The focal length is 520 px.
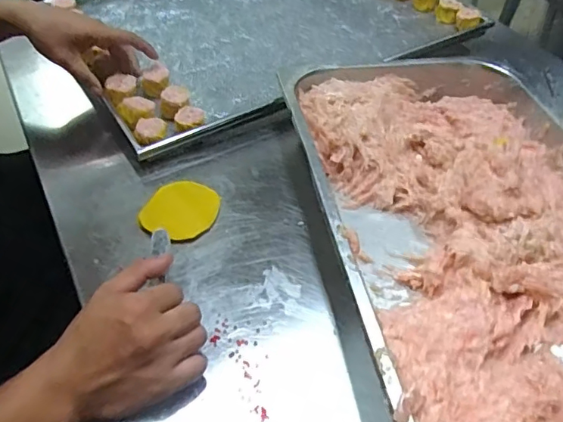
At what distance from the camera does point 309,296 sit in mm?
500

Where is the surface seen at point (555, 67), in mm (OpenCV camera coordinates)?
(429, -224, 789)

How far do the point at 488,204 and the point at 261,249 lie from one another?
0.762ft

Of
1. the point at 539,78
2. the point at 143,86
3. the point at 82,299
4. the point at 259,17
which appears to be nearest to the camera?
the point at 82,299

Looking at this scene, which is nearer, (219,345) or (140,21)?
(219,345)

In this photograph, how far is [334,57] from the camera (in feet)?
2.539

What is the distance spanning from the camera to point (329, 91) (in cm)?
62.5

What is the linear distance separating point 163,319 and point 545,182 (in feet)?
1.426

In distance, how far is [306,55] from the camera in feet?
2.538

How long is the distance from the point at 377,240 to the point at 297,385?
0.172m

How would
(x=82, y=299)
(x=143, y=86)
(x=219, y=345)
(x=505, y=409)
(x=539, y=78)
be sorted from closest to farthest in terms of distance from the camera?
1. (x=505, y=409)
2. (x=219, y=345)
3. (x=82, y=299)
4. (x=143, y=86)
5. (x=539, y=78)

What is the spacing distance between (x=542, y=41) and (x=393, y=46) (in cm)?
104.5

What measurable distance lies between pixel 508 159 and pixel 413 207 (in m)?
0.110

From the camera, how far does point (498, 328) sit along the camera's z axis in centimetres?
43.8

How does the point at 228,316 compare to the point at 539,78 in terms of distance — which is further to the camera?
the point at 539,78

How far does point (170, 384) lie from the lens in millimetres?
407

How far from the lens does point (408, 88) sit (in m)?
0.661

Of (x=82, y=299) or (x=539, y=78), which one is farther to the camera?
(x=539, y=78)

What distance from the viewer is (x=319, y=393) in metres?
0.444

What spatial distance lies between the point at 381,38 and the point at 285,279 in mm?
473

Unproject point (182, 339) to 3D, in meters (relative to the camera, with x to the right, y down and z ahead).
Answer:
(-0.077, 0.099, 0.416)

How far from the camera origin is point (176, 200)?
560 millimetres

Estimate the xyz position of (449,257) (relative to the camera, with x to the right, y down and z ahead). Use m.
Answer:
(0.160, 0.044, 0.499)
